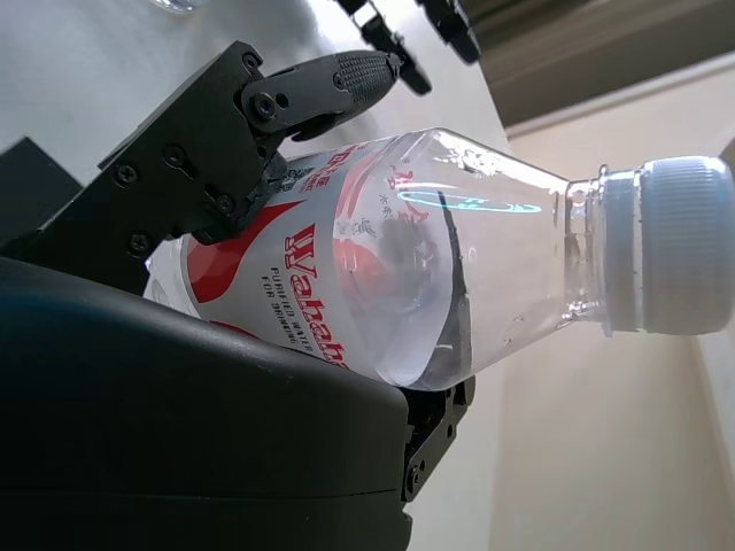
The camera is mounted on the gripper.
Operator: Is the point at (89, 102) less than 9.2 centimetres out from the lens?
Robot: No
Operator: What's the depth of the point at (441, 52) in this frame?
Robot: Its depth is about 64.4 centimetres.
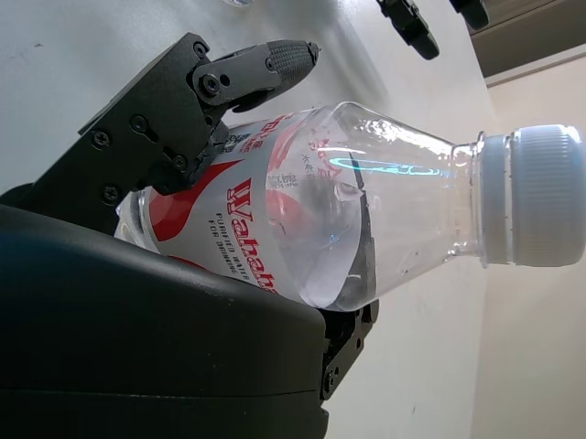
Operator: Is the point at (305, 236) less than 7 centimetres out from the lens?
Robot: No
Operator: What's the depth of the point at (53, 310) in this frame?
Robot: Its depth is about 4.7 centimetres.
